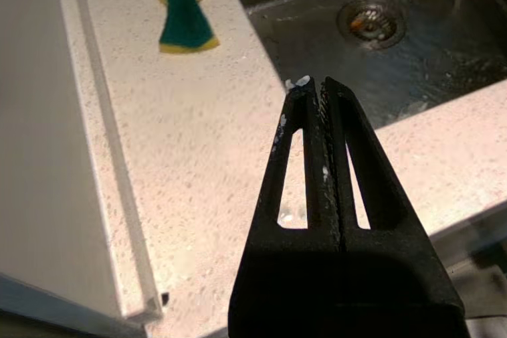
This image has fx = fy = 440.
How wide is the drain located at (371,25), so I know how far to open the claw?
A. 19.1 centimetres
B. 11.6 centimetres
B.
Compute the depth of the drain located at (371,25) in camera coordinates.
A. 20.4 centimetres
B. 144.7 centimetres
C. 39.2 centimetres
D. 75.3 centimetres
D.
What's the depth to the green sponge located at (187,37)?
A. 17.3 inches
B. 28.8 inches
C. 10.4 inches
A.
